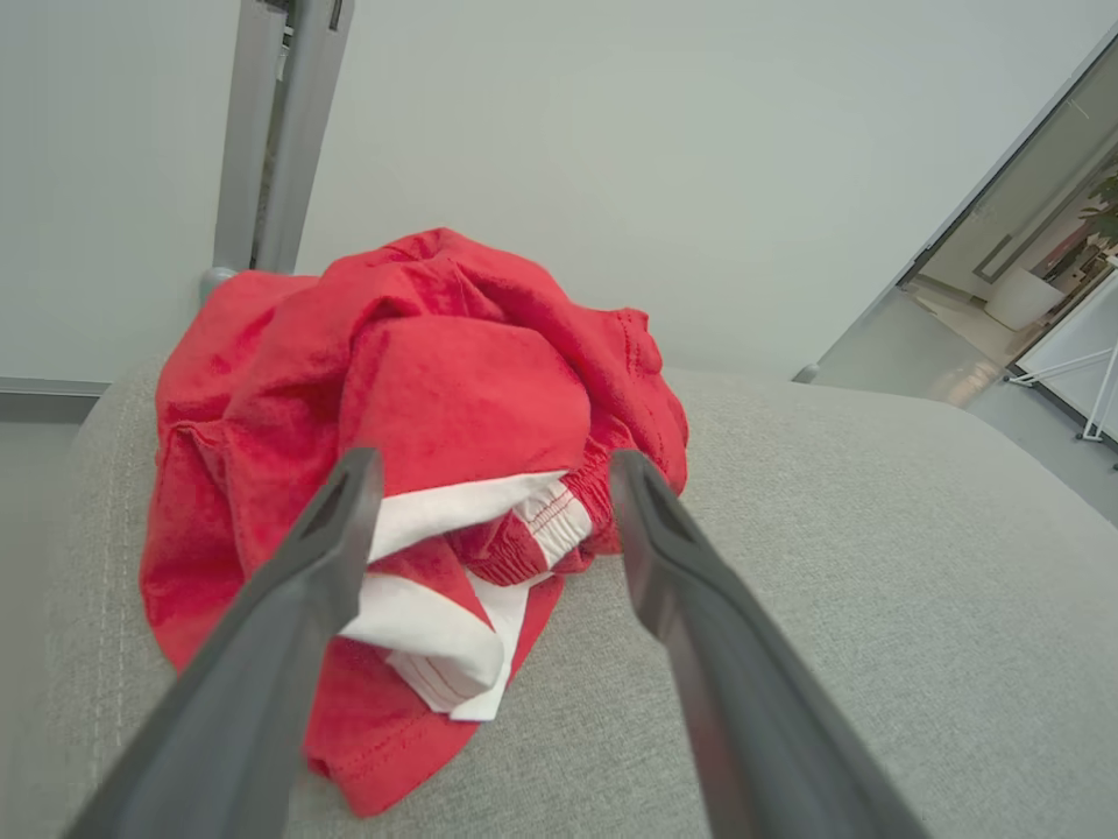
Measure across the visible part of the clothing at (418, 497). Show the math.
True size ≈ 20.2 cm
Edge pixels: (198, 314), (553, 610)
Size in the image = √((553 - 198)² + (610 - 314)²) = 462 px
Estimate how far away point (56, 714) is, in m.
0.199
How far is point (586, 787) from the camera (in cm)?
19.6
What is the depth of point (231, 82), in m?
0.459
